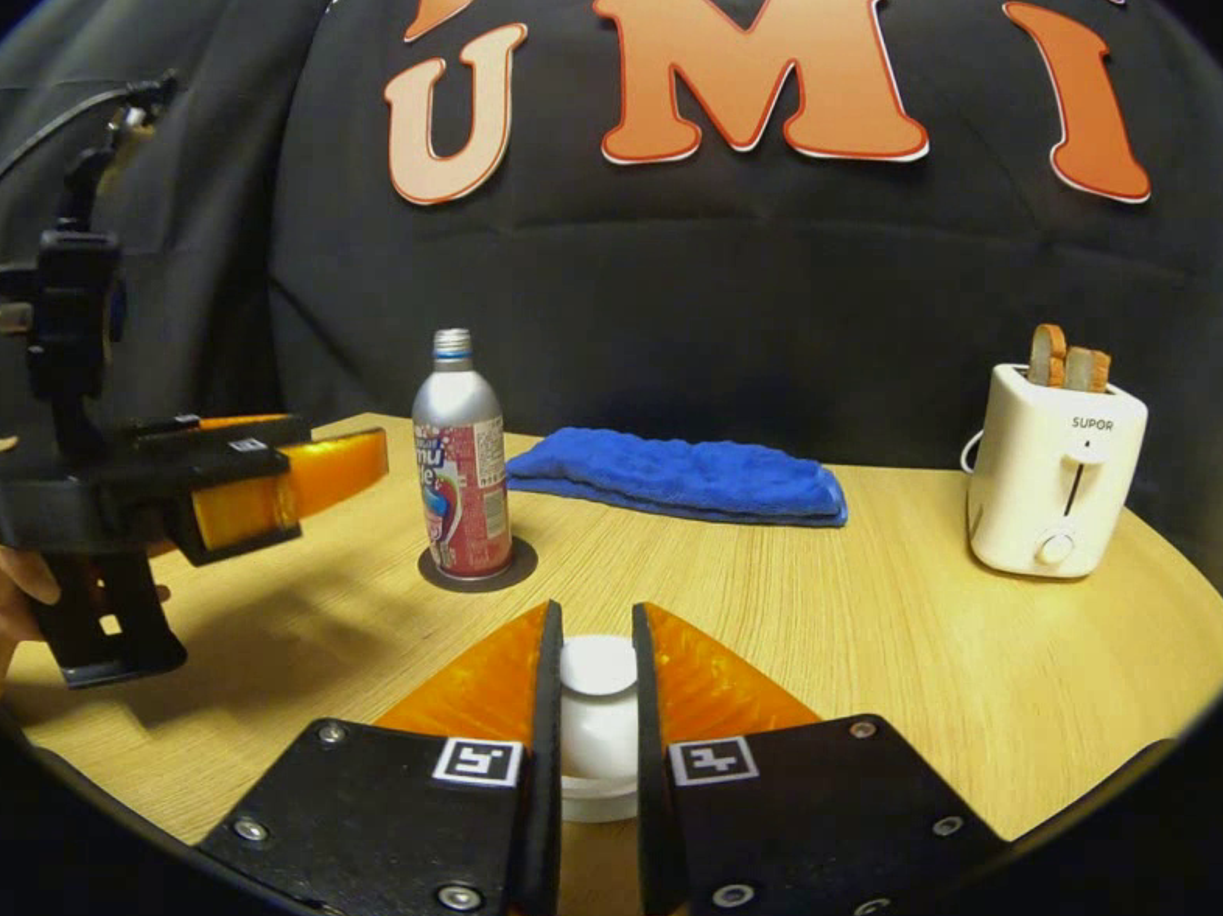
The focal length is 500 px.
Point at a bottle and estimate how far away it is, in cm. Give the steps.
Position in the image: (459, 458)
Endpoints: (417, 462), (504, 455)
Size in pixels = √((504 - 417)² + (462 - 455)²) = 87 px
Real size ≈ 5.7 cm
Distance = focal length × real size / size in pixels = 500 × 5.7 / 87 = 32.8 cm
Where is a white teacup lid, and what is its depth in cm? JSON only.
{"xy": [598, 672], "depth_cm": 11.0}
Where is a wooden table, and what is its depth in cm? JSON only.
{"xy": [914, 660], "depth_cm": 21.0}
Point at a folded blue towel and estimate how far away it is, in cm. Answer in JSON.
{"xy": [680, 473], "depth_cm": 48.9}
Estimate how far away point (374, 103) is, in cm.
67.5
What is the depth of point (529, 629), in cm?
12.8
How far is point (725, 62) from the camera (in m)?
0.425
